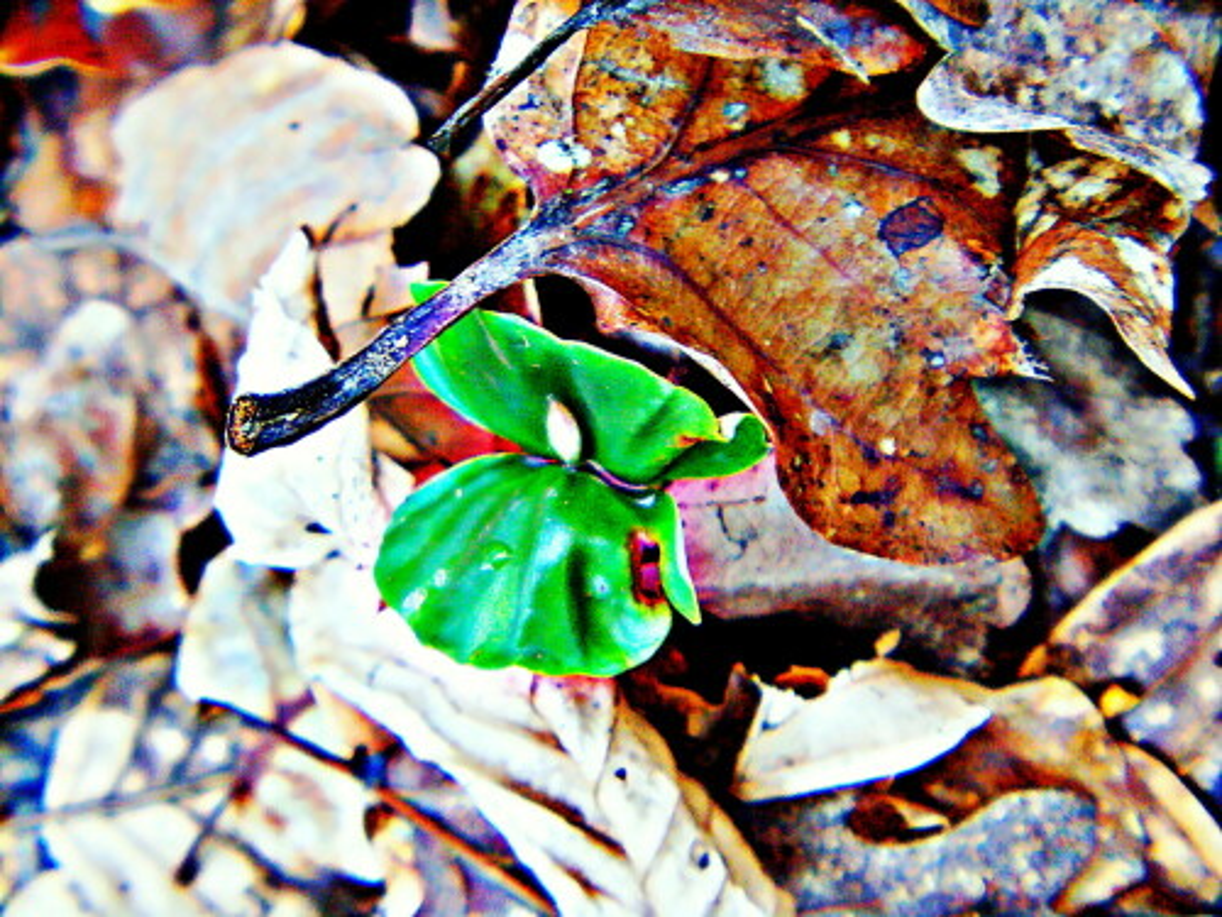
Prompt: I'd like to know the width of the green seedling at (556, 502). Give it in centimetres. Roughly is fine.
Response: 4 centimetres

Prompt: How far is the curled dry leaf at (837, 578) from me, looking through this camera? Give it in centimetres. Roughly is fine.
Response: 15 centimetres

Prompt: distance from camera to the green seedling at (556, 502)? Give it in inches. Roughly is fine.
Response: 5 inches

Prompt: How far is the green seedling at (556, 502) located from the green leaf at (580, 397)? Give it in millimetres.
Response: 13 millimetres

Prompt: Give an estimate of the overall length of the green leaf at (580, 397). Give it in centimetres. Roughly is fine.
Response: 4 centimetres

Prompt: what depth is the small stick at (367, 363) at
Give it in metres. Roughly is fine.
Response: 0.11 metres

